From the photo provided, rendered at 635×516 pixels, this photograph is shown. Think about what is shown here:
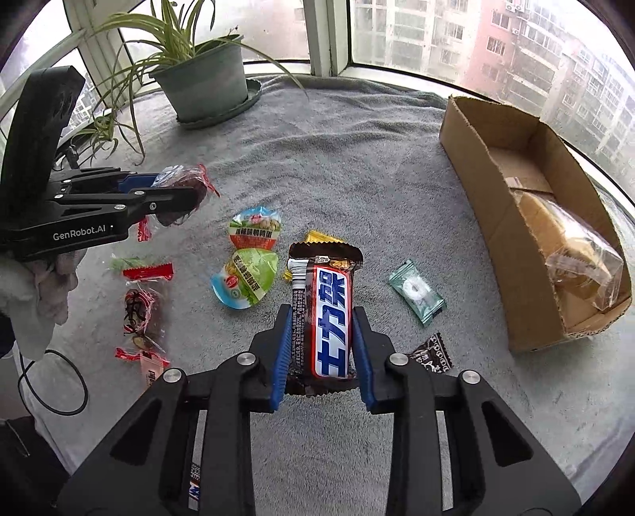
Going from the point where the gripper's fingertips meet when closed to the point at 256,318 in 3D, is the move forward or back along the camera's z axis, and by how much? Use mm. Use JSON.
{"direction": "forward", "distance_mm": 38}

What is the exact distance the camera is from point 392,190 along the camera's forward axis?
0.213 m

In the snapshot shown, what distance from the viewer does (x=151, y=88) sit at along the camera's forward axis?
0.476m

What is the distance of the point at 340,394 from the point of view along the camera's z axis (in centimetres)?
13.8

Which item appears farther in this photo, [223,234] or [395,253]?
[223,234]

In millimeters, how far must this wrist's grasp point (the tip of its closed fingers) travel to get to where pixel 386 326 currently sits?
55

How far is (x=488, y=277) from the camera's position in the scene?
6.49 inches

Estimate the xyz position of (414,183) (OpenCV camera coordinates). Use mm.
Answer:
(92, -64, 216)

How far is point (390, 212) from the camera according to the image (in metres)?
0.202

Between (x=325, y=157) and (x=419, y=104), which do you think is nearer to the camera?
(x=325, y=157)

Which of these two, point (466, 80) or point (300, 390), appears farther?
point (466, 80)

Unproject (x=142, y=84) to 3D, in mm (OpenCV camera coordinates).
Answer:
(-583, -549, 506)

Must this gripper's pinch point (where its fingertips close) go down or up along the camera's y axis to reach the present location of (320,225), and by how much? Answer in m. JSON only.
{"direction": "up", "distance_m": 0.057}

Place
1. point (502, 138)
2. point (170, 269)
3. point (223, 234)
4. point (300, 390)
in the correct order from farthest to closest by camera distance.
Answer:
point (502, 138), point (223, 234), point (170, 269), point (300, 390)

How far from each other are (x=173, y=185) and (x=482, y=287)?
251 mm

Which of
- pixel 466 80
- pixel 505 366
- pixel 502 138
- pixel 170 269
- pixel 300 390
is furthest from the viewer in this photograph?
pixel 466 80

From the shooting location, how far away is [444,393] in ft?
0.206

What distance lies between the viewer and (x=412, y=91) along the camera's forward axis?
30.1 centimetres

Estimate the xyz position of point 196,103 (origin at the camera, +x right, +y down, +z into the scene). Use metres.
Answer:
(-0.173, -0.208, 0.269)

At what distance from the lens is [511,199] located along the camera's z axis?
13.0cm

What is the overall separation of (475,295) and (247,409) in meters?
0.174

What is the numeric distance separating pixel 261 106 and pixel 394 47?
23.7 centimetres

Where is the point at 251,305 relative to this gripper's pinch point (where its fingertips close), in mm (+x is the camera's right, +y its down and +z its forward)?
(-47, 1, 32)

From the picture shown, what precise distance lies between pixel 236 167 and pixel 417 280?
212 mm

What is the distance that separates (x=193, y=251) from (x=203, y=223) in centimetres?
3.0

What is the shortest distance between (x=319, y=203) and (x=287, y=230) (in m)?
0.037

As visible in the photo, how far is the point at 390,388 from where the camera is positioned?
2.67 inches
